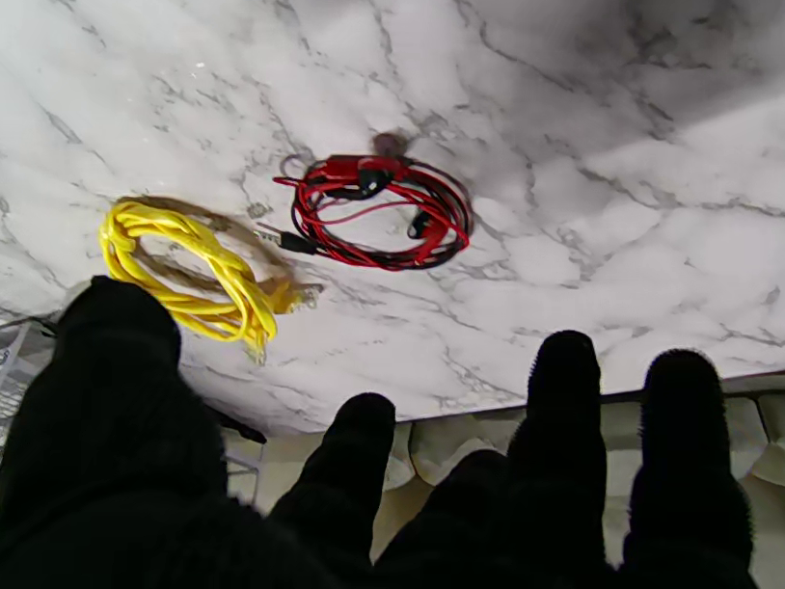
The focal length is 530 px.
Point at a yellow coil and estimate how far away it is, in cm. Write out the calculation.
Pixel: (126, 224)
Endpoints: (107, 216), (276, 332)
Apparent size = sqrt((276 - 107)^2 + (332 - 216)^2) = 205 px
Real size ≈ 9.5 cm
Depth = focal length * real size / apparent size = 530 * 9.5 / 205 = 24.6 cm
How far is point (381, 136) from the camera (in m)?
0.204
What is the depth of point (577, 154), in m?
0.208
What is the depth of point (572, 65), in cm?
17.5
